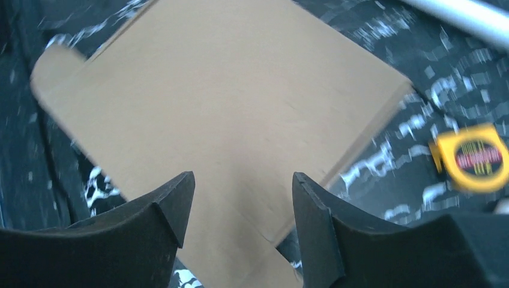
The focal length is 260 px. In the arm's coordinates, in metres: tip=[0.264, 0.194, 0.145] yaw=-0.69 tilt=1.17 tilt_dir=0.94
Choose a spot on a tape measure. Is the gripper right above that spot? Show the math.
Tape measure: at (469, 151)
Where the gripper would land: (255, 191)
Error right in the image ~ 0.197 m
Error up in the image ~ 0.037 m
Image right, in the arm's axes = (cos(yaw), sin(yaw)) = (cos(-0.69), sin(-0.69)) = (0.771, -0.637)
Image up, in the arm's axes = (-sin(yaw), cos(yaw)) = (0.637, 0.771)
Move = error right * image right + error up * image up = 0.197 * (0.771, -0.637) + 0.037 * (0.637, 0.771) = (0.175, -0.097) m
Goal = tip + move = (0.264, 0.194) + (0.175, -0.097) = (0.439, 0.097) m
Distance to move = sqrt(0.175**2 + (-0.097)**2) = 0.200 m
Lined up (within 0.02 m)? 0.200 >= 0.02, so no
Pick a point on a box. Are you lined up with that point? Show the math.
Box: at (227, 91)
Where the gripper would land: (255, 191)
Error right in the image ~ -0.025 m
Error up in the image ~ 0.091 m
Image right, in the arm's axes = (cos(yaw), sin(yaw)) = (cos(-0.69), sin(-0.69)) = (0.771, -0.637)
Image up, in the arm's axes = (-sin(yaw), cos(yaw)) = (0.637, 0.771)
Move = error right * image right + error up * image up = -0.025 * (0.771, -0.637) + 0.091 * (0.637, 0.771) = (0.039, 0.086) m
Goal = tip + move = (0.264, 0.194) + (0.039, 0.086) = (0.303, 0.280) m
Distance to move = sqrt(0.039**2 + 0.086**2) = 0.094 m
Lined up (within 0.02 m)? 0.094 >= 0.02, so no
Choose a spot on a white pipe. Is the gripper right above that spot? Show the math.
White pipe: at (476, 17)
Where the gripper would land: (255, 191)
Error right in the image ~ 0.230 m
Error up in the image ~ 0.180 m
Image right, in the arm's axes = (cos(yaw), sin(yaw)) = (cos(-0.69), sin(-0.69)) = (0.771, -0.637)
Image up, in the arm's axes = (-sin(yaw), cos(yaw)) = (0.637, 0.771)
Move = error right * image right + error up * image up = 0.230 * (0.771, -0.637) + 0.180 * (0.637, 0.771) = (0.292, -0.008) m
Goal = tip + move = (0.264, 0.194) + (0.292, -0.008) = (0.556, 0.186) m
Distance to move = sqrt(0.292**2 + (-0.008)**2) = 0.292 m
Lined up (within 0.02 m)? 0.292 >= 0.02, so no
